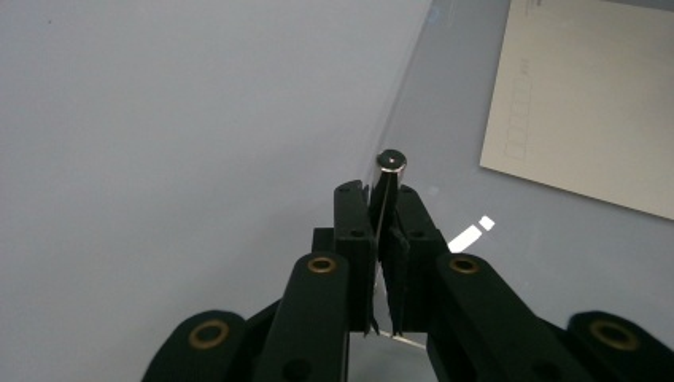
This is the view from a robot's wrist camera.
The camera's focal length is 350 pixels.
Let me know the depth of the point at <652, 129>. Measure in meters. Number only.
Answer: 0.169
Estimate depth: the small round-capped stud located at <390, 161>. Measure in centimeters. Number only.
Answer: 7.9
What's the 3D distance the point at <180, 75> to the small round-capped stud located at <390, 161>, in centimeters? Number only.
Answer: 16.6
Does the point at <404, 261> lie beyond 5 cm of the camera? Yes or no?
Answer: yes
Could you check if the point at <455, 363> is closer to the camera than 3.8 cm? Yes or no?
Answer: no
